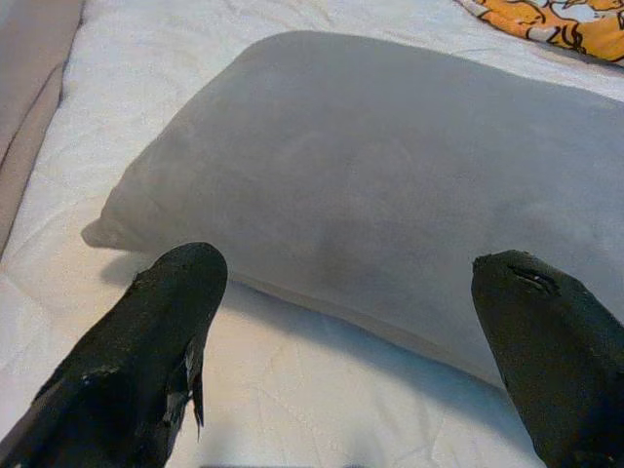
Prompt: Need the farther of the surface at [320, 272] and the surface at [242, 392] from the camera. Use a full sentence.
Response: Of the surface at [320, 272] and the surface at [242, 392], the one farther from the camera is the surface at [242, 392].

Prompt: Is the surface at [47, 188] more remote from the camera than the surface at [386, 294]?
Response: yes

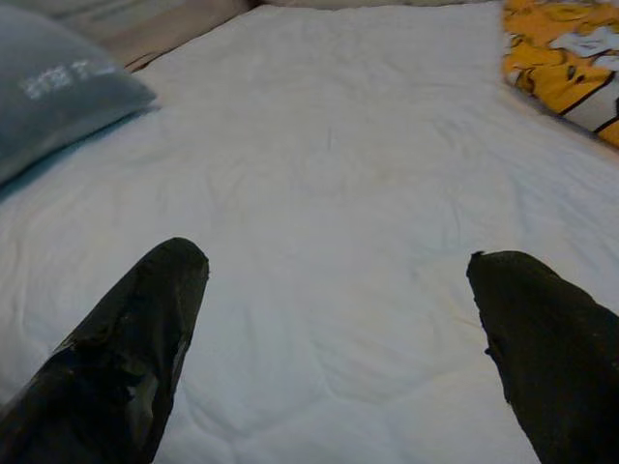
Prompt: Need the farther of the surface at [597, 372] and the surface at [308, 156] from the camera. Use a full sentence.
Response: Of the surface at [597, 372] and the surface at [308, 156], the one farther from the camera is the surface at [308, 156].

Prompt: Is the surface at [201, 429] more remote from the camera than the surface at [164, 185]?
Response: no

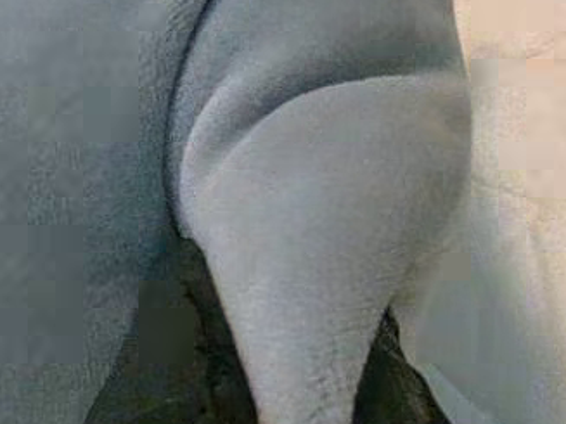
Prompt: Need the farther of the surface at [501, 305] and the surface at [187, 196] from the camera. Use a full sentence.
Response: Of the surface at [501, 305] and the surface at [187, 196], the one farther from the camera is the surface at [501, 305].

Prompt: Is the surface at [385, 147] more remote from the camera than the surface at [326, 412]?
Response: yes

